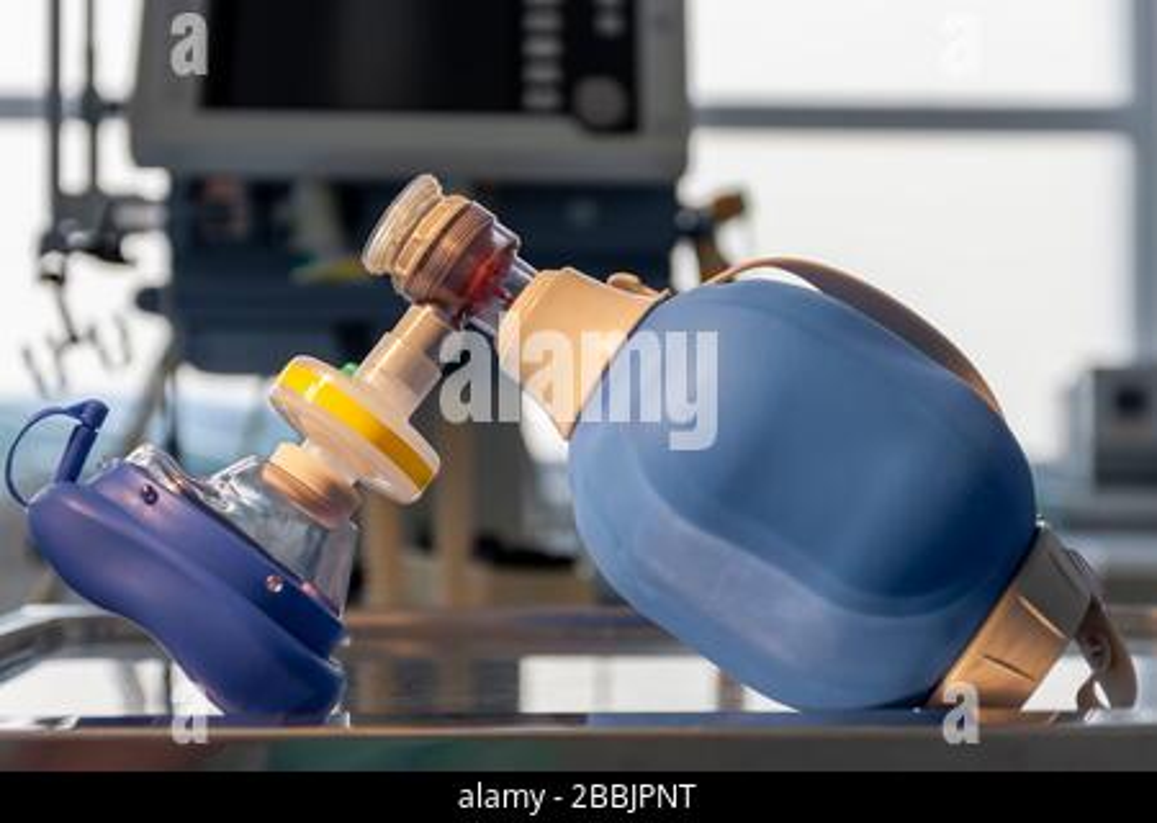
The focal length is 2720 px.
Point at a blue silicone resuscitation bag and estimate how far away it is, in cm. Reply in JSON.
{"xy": [808, 502], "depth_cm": 91.6}
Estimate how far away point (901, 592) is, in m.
0.926
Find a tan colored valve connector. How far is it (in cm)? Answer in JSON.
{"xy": [572, 338], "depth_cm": 96.3}
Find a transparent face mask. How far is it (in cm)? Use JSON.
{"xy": [266, 520], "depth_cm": 98.0}
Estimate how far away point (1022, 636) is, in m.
0.947
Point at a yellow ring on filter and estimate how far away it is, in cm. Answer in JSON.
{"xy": [356, 420], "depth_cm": 96.2}
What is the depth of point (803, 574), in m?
0.925
